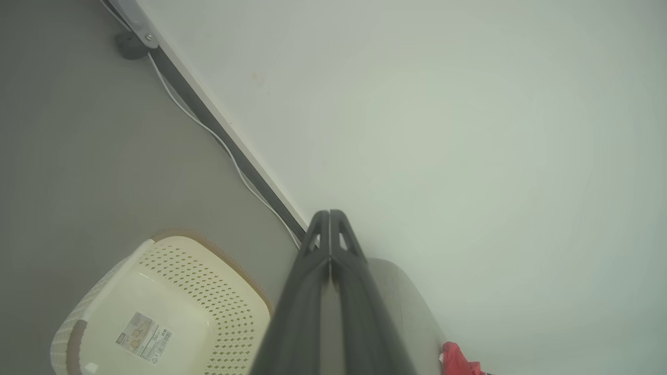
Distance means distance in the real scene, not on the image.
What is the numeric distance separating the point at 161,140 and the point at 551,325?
1.490 m

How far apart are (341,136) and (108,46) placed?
57.2cm

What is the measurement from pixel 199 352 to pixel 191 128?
541 mm

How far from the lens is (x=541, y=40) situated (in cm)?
49.2

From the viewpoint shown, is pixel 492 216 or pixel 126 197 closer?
pixel 126 197

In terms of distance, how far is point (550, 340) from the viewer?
1012 millimetres

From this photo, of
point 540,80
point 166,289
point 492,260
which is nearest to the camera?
point 166,289

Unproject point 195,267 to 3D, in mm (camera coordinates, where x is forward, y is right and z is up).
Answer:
(457, -256, -129)

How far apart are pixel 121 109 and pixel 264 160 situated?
14.21 inches

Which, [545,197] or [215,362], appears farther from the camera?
[545,197]

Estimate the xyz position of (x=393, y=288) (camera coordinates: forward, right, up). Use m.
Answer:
(0.690, 0.157, -0.250)

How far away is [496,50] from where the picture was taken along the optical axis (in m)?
0.518

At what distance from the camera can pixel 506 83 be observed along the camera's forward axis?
55.0cm

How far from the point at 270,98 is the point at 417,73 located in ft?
1.193

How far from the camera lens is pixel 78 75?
464mm

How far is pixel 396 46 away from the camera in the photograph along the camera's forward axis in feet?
1.785

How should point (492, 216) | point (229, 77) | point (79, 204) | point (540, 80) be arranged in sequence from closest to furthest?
1. point (79, 204)
2. point (540, 80)
3. point (229, 77)
4. point (492, 216)

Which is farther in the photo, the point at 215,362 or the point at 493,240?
the point at 493,240

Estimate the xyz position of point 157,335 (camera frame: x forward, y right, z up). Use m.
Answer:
(0.439, -0.320, -0.249)

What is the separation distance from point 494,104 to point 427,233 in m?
0.436

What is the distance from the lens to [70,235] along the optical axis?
1.252 ft

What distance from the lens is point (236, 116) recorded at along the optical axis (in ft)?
2.312

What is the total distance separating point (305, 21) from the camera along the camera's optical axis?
541 millimetres
